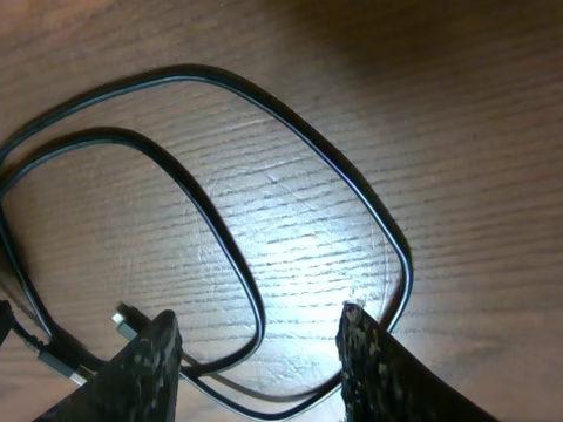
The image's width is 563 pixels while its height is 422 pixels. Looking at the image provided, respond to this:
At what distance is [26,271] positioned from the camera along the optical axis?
190mm

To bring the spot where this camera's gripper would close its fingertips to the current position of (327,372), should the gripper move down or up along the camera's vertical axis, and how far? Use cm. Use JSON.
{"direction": "down", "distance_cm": 4.8}

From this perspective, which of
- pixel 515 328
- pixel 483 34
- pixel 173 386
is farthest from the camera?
pixel 515 328

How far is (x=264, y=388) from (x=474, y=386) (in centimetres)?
10.3

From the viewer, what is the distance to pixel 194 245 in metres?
0.174

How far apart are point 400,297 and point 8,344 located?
22.2 cm

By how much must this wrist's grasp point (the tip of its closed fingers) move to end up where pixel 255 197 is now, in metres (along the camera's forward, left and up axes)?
(0.067, 0.004, 0.040)

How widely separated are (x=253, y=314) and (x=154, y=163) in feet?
0.282

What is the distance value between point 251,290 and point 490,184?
109 mm

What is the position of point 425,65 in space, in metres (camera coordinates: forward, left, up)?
(0.136, -0.050, 0.051)

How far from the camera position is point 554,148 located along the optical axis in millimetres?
143

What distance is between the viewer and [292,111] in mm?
146

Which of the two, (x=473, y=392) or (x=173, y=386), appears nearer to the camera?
(x=173, y=386)

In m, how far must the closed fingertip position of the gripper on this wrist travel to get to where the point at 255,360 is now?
0.112

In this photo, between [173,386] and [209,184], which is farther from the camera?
[209,184]

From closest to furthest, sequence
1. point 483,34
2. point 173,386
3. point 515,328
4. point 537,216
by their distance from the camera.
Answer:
point 173,386, point 483,34, point 537,216, point 515,328

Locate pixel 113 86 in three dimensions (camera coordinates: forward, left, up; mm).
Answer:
(148, 68, 50)

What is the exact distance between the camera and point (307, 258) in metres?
0.171

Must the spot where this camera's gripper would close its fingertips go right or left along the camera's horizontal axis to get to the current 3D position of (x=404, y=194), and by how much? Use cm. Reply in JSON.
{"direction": "right", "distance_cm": 5.6}

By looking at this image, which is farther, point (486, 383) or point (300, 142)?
point (486, 383)

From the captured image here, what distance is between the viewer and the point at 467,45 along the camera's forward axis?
0.133 meters

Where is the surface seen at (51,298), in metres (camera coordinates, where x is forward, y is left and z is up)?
(0.195, 0.124, -0.047)

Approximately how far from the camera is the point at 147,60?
0.469 feet

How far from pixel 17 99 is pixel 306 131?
0.408 feet

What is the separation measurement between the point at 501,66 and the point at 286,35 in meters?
0.074

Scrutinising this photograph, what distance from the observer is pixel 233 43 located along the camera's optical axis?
13.8 cm

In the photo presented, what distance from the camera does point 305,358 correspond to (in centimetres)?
19.3
